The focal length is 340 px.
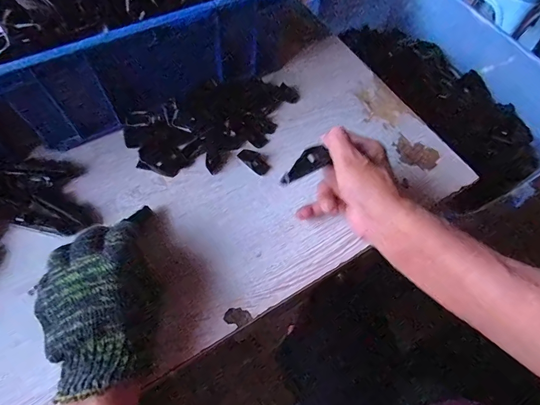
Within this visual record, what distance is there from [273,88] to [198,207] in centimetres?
20.3

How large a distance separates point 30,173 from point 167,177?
150mm

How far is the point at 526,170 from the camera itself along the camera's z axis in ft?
2.030

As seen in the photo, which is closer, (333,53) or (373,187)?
(373,187)

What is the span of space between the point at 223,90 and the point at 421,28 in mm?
573

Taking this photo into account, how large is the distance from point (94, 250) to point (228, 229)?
0.139 m

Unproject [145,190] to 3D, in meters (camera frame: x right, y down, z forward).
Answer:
(-0.148, -0.014, 0.406)

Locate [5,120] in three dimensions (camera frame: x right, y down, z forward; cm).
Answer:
(-29.6, -9.2, 38.4)

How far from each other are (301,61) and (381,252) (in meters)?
0.315

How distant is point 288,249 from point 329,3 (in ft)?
1.974

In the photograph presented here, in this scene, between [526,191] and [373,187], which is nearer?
[373,187]

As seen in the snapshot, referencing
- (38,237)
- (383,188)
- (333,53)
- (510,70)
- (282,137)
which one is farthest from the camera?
(510,70)

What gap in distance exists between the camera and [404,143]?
1.482 ft

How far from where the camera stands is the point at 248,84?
46.7 centimetres

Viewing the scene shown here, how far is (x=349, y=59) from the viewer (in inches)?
20.31

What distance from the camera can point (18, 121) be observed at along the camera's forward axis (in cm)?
39.2

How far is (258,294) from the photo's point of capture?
35.8cm

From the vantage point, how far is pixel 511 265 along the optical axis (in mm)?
286

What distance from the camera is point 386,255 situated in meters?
0.330

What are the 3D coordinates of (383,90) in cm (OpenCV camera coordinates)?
(16.3, -16.0, 49.1)

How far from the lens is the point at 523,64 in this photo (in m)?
0.625

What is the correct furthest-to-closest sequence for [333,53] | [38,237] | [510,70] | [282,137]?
1. [510,70]
2. [333,53]
3. [282,137]
4. [38,237]

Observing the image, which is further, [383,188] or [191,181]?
[191,181]
